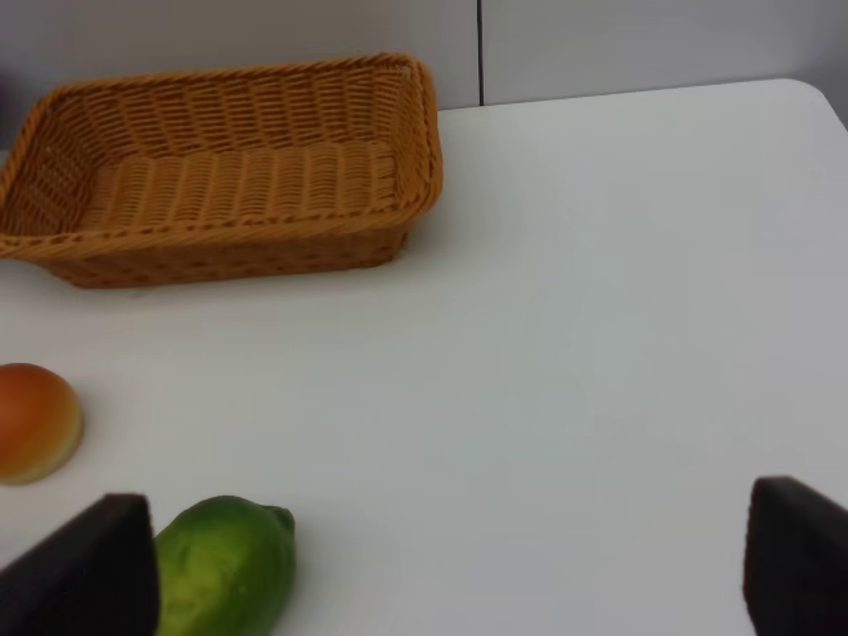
**Question:** Project the fingertip-to-green fruit @ (225,567) vector onto the approach axis: how long is it?
[1] 45.3cm
[2] 11.2cm
[3] 28.4cm
[4] 17.8cm
**Answer:** [4]

**Question:** In the gripper frame, what's the up/down move from the current aim to the green fruit @ (225,567)?
[1] up: 15.4cm
[2] down: 15.4cm
**Answer:** [2]

**Question:** Could you work out how far sideways the hand has to go to line up with the green fruit @ (225,567)?
[1] right: 8.2cm
[2] left: 8.2cm
**Answer:** [2]

